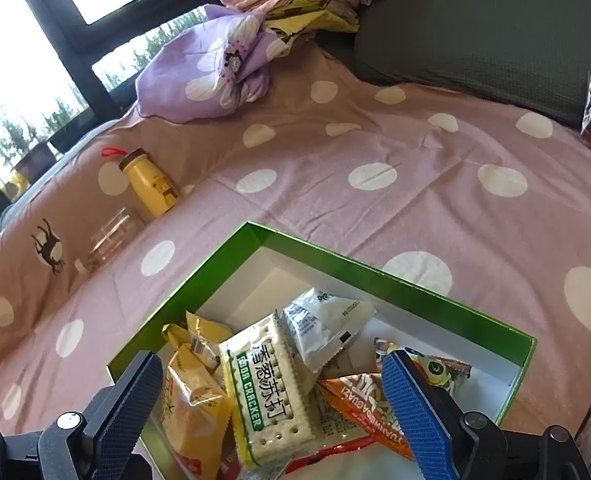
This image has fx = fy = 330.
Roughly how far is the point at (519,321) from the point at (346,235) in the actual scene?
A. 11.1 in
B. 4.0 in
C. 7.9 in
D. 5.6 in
C
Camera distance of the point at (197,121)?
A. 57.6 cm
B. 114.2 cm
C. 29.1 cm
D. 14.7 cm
A
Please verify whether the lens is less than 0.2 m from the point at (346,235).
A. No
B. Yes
A
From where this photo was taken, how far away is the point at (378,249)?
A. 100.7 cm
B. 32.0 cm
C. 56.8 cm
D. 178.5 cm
B
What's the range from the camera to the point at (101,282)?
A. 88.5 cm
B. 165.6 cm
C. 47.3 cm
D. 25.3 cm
C
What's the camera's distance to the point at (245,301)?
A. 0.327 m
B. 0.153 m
A
